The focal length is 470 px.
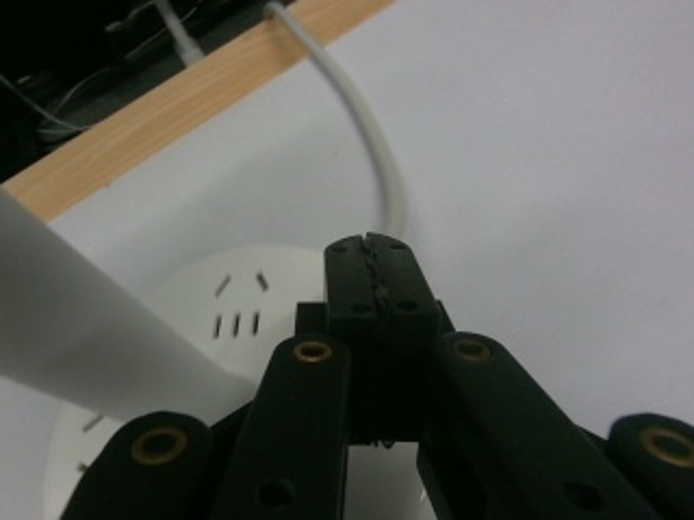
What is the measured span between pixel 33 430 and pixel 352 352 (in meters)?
0.17

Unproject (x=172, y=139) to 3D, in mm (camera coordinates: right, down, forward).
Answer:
(-106, -73, 279)

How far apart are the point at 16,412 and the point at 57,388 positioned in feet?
0.47

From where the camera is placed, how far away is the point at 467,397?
0.211 feet

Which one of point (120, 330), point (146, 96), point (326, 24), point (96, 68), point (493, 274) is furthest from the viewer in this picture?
point (96, 68)

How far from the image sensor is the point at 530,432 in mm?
58

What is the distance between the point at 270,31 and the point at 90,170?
0.15 meters

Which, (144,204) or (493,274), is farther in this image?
(144,204)

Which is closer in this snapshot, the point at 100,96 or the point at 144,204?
the point at 144,204

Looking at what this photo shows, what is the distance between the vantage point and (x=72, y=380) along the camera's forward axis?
0.08 meters

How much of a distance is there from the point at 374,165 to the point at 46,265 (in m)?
0.15

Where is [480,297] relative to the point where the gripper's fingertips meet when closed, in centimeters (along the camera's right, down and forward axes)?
(4.2, 0.5, 4.7)

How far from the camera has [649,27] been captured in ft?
0.67

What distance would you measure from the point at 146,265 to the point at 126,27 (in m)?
1.54

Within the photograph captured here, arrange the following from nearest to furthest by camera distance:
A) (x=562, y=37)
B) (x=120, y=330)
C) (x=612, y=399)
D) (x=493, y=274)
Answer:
(x=120, y=330) < (x=612, y=399) < (x=493, y=274) < (x=562, y=37)

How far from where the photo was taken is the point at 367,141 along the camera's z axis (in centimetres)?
21.1

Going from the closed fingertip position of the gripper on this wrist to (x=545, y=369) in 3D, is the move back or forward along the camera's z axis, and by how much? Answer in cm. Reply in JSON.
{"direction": "forward", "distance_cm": 3.0}

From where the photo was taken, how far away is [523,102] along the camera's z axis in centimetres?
20.2

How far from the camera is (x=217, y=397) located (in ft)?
0.31

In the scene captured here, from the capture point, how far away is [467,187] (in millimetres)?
186

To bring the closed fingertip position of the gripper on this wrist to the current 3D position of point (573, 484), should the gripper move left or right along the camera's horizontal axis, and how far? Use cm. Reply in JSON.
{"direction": "right", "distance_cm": 2.1}

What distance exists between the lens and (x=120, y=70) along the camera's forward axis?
1.51 meters

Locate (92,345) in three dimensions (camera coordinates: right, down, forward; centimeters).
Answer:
(-4.3, 1.4, 7.6)

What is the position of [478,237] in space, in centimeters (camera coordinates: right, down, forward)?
(4.7, -0.8, 17.4)

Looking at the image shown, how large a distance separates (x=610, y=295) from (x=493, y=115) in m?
0.09

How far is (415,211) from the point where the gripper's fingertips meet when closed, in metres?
0.08

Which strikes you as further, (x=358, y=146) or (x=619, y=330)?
(x=358, y=146)
